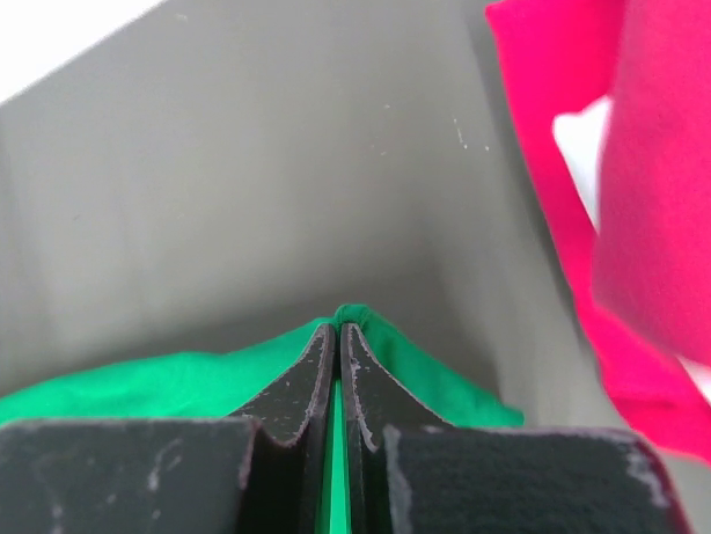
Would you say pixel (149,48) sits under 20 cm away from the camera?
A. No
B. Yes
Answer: A
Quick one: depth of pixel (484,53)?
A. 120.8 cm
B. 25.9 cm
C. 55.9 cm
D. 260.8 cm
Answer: B
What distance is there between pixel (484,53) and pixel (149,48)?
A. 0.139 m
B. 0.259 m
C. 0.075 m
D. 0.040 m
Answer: B
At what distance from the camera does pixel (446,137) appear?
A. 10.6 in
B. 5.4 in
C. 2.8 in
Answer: A
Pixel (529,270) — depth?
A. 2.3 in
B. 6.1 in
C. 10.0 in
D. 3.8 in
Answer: C
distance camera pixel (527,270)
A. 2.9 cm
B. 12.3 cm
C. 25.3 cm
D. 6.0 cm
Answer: C
